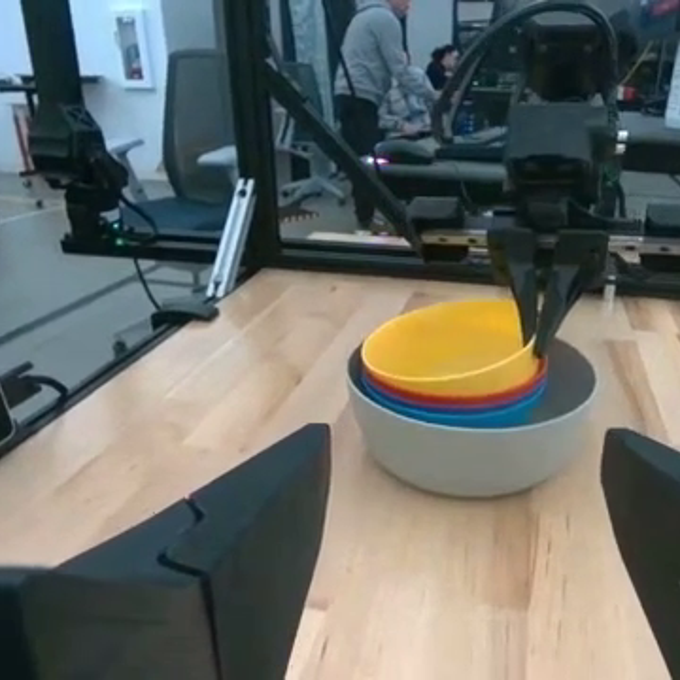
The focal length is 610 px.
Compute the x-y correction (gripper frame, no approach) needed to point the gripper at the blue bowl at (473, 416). Go 0.017 m right and 0.098 m down.
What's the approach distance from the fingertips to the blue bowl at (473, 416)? 0.202 m in the pointing direction.
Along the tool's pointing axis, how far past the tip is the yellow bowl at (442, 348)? About 0.294 m along the axis.
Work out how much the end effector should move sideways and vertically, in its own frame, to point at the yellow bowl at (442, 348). Go 0.003 m right and 0.094 m down.
